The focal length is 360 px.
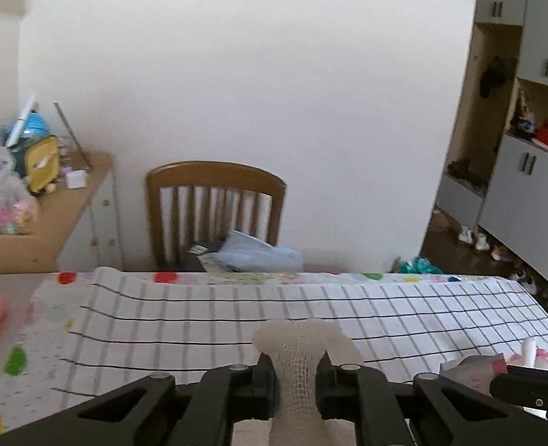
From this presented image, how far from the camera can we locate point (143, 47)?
980 mm

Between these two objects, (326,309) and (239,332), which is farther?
(326,309)

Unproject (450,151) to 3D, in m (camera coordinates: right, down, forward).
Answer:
(1.612, -0.701, 2.982)

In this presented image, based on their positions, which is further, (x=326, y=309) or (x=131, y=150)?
(x=131, y=150)

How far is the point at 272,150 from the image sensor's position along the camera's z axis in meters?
1.22

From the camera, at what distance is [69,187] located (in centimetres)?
86.5

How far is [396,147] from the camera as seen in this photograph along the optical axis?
51.46 inches

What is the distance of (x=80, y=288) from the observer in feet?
1.77

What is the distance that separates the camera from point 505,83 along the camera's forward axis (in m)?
2.43

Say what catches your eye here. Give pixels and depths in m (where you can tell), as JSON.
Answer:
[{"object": "table", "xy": [392, 315], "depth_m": 0.566}, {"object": "wooden chair", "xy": [216, 210], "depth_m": 1.208}, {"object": "cluttered sideboard", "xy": [35, 195]}, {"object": "white foam mesh sleeve", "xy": [299, 357]}]

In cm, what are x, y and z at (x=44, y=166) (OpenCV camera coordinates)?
(-62.3, -17.0, 81.6)

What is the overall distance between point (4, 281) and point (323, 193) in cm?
108.2

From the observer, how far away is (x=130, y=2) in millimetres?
901

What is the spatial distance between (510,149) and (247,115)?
6.986ft

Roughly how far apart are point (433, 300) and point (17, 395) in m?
0.70

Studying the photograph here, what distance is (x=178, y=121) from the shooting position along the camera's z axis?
1111mm

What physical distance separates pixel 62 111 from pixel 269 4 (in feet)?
2.45

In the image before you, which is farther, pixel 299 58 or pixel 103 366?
pixel 299 58
